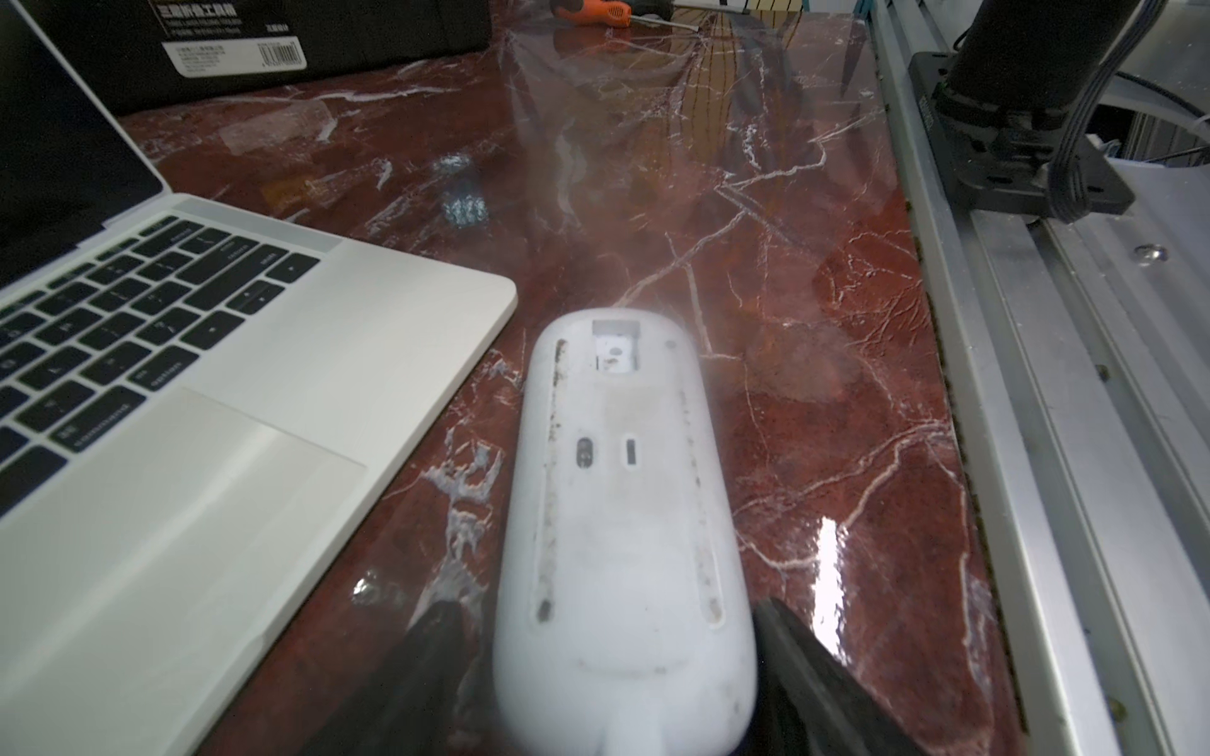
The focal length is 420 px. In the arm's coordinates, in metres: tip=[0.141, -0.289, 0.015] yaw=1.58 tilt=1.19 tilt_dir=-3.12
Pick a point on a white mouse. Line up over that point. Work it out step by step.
White mouse: at (624, 652)
Going straight down, the gripper lands at: (604, 614)
Error right in the picture ~ 0.004 m
Error up in the picture ~ -0.010 m
Picture right, in the arm's axes = (cos(yaw), sin(yaw)) = (cos(1.58), sin(1.58)) = (-0.009, 1.000)
Picture up, in the arm's axes = (-sin(yaw), cos(yaw)) = (-1.000, -0.009)
Move = error right * picture right + error up * picture up = 0.004 * (-0.009, 1.000) + (-0.010) * (-1.000, -0.009) = (0.010, 0.004) m
Target = tip + move = (0.141, -0.289) + (0.010, 0.004) = (0.151, -0.285) m
Length of the move = sqrt(0.010**2 + 0.004**2) = 0.011 m
Lined up before the move (within 0.02 m)? 0.011 < 0.02, so yes
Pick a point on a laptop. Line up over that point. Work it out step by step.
Laptop: at (237, 358)
Going straight down, the gripper lands at: (604, 614)
Error right in the picture ~ -0.131 m
Error up in the picture ~ 0.079 m
Picture right, in the arm's axes = (cos(yaw), sin(yaw)) = (cos(1.58), sin(1.58)) = (-0.009, 1.000)
Picture up, in the arm's axes = (-sin(yaw), cos(yaw)) = (-1.000, -0.009)
Move = error right * picture right + error up * picture up = -0.131 * (-0.009, 1.000) + 0.079 * (-1.000, -0.009) = (-0.078, -0.132) m
Target = tip + move = (0.141, -0.289) + (-0.078, -0.132) = (0.063, -0.421) m
Length of the move = sqrt((-0.078)**2 + (-0.132)**2) = 0.153 m
Lined up before the move (within 0.02 m)? 0.153 >= 0.02, so no
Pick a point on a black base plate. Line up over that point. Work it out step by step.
Black base plate: at (985, 182)
Going straight down, the gripper lands at: (604, 614)
Error right in the picture ~ 0.184 m
Error up in the picture ~ 0.173 m
Picture right, in the arm's axes = (cos(yaw), sin(yaw)) = (cos(1.58), sin(1.58)) = (-0.009, 1.000)
Picture up, in the arm's axes = (-sin(yaw), cos(yaw)) = (-1.000, -0.009)
Move = error right * picture right + error up * picture up = 0.184 * (-0.009, 1.000) + 0.173 * (-1.000, -0.009) = (-0.175, 0.182) m
Target = tip + move = (0.141, -0.289) + (-0.175, 0.182) = (-0.034, -0.107) m
Length of the move = sqrt((-0.175)**2 + 0.182**2) = 0.252 m
Lined up before the move (within 0.02 m)? 0.252 >= 0.02, so no
